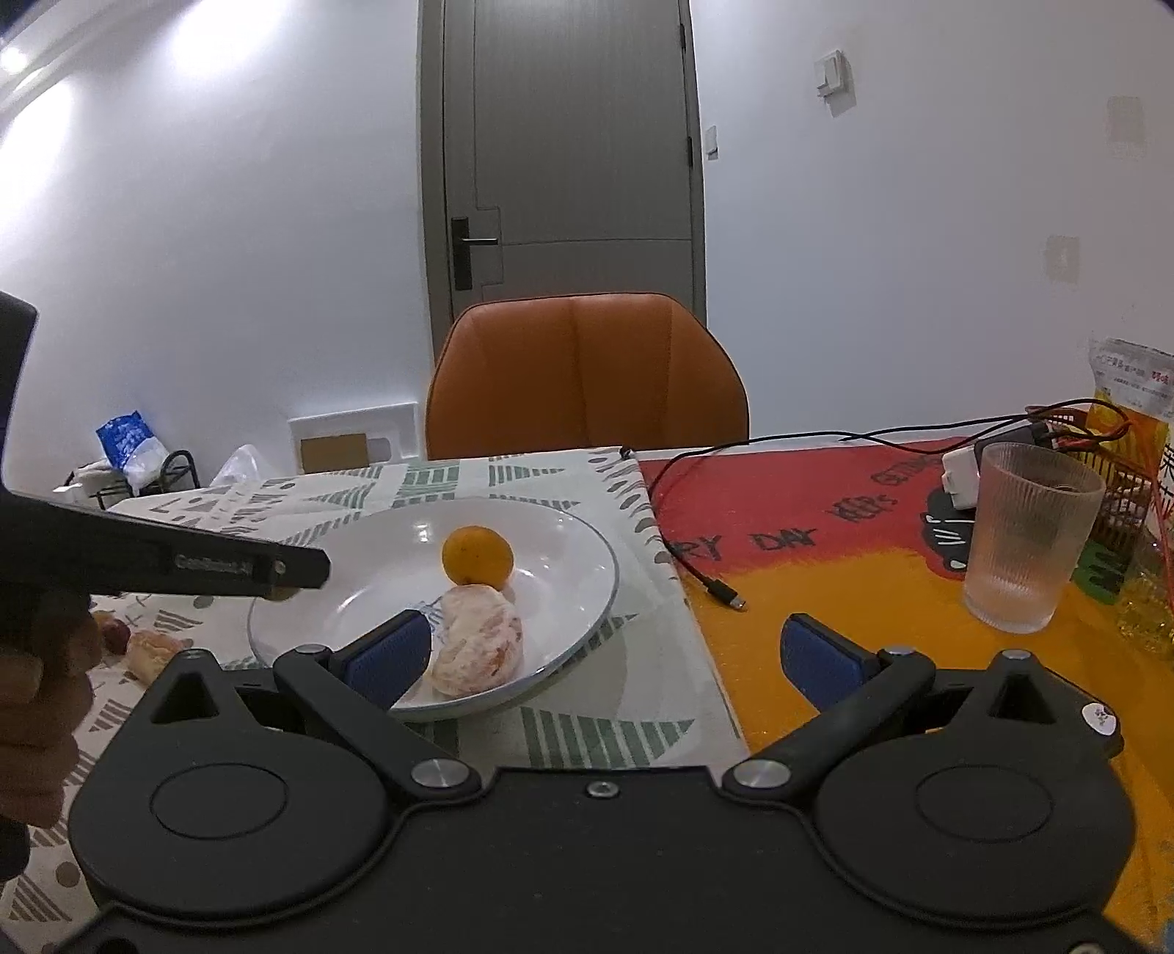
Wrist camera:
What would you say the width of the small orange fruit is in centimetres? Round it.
4 centimetres
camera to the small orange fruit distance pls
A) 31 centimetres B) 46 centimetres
A
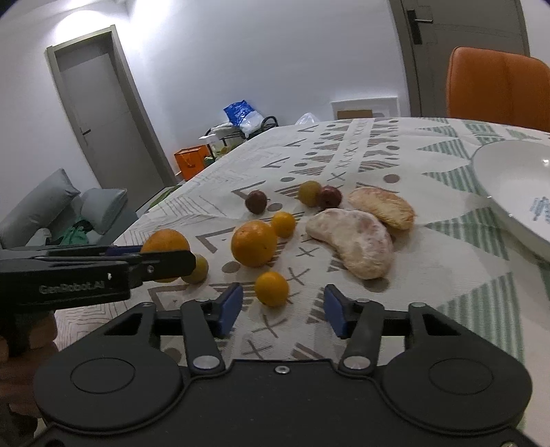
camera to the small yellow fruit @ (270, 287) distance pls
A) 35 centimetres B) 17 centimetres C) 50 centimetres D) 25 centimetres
B
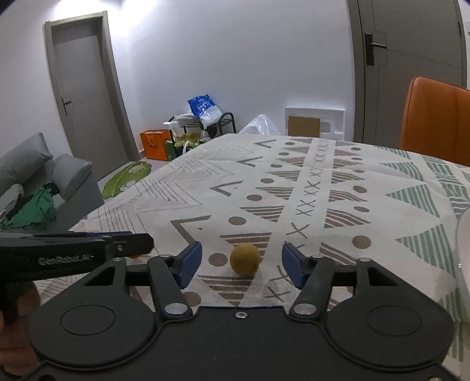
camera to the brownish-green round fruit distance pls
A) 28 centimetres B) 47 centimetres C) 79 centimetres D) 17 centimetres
D
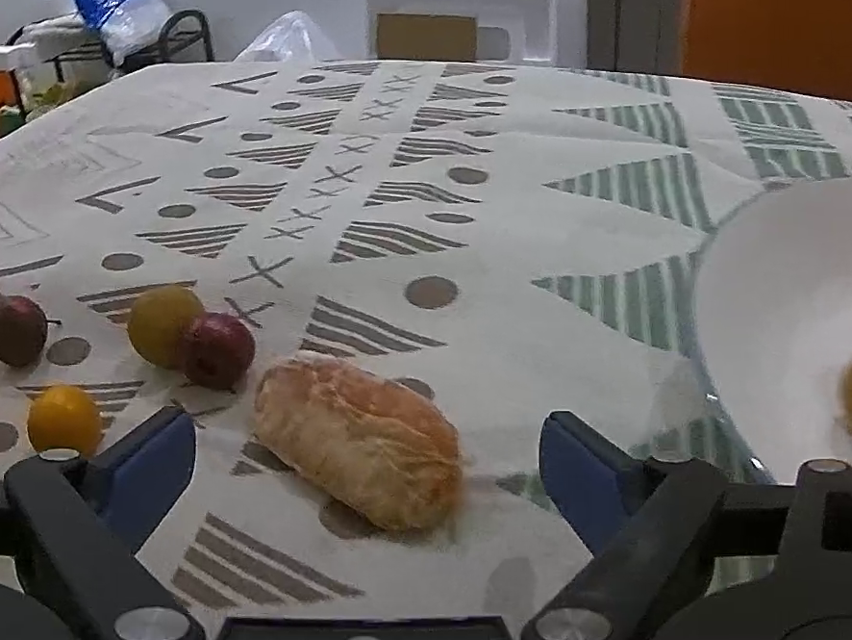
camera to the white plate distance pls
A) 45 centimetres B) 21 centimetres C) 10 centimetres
B
